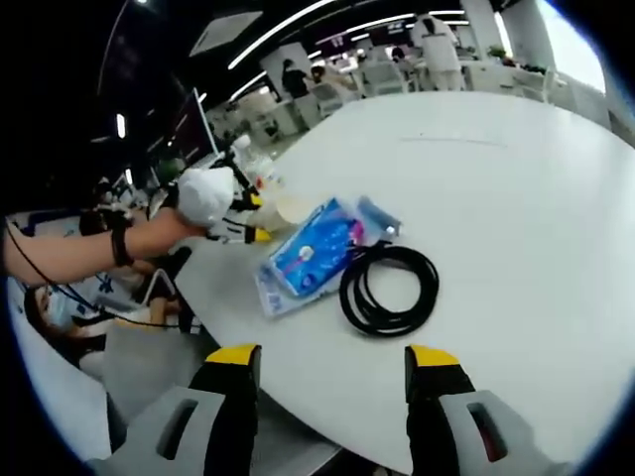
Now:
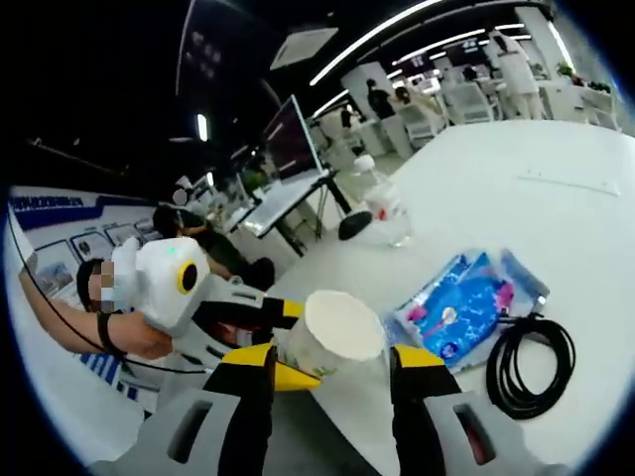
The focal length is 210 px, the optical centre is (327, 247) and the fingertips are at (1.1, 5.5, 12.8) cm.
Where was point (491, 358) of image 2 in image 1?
[343, 283]
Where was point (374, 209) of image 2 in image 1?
[253, 180]
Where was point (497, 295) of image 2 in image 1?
[351, 232]
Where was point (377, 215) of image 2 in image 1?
[255, 184]
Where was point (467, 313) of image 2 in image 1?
[323, 249]
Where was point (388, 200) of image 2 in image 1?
[263, 171]
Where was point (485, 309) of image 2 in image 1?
[339, 244]
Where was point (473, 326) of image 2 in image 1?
[328, 259]
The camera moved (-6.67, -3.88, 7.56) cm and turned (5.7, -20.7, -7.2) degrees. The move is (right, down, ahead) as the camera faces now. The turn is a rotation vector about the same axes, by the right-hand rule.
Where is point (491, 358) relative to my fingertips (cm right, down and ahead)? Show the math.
Match in image 1: (343, 283)
Lens distortion: too large to triangulate
Depth ~ 13.7 cm
Right of the camera ~ 16.1 cm
Down from the camera ~ 10.9 cm
From the fingertips = (right, down, depth) - fingertips = (16.1, 10.9, 13.7) - (1.1, 5.5, 12.8) = (15.0, 5.4, 0.9) cm
Would the fingertips close on that exact spot? no
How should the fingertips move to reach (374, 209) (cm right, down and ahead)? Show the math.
Match in image 1: (253, 180)
Lens distortion: too large to triangulate
Depth ~ 35.5 cm
Right of the camera ~ 8.1 cm
Down from the camera ~ -6.5 cm
From the fingertips = (right, down, depth) - fingertips = (8.1, -6.5, 35.5) - (1.1, 5.5, 12.8) = (7.0, -12.0, 22.7) cm
Would the fingertips close on that exact spot? no
